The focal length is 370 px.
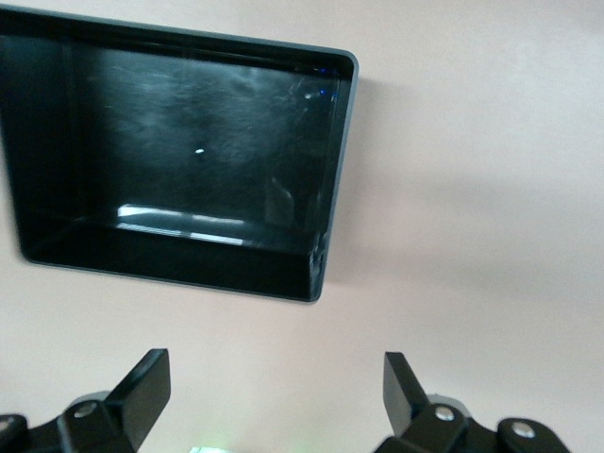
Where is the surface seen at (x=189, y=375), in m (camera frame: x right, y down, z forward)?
(-0.176, 0.224, 0.554)

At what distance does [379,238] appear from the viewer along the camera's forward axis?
0.458 metres

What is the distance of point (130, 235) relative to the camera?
0.466 meters

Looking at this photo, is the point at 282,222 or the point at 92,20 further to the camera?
the point at 282,222

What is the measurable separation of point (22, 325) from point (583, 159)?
2.564ft

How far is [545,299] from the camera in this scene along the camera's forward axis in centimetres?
47.4

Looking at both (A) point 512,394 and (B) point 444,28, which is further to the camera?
(A) point 512,394

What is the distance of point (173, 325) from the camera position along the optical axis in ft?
1.720

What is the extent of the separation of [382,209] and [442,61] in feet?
0.568

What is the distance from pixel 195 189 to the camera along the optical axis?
0.451 m

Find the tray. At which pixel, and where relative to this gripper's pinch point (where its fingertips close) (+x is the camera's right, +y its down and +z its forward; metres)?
[198, 160], offset (-0.116, -0.140, 0.273)

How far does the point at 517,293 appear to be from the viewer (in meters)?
0.473

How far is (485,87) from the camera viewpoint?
0.390 m

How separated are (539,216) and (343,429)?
42.3 cm

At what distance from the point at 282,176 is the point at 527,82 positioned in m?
0.284

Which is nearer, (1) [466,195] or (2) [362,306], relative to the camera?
(1) [466,195]

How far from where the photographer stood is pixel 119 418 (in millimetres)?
112

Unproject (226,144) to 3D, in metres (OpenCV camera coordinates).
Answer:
(-0.091, -0.097, 0.428)
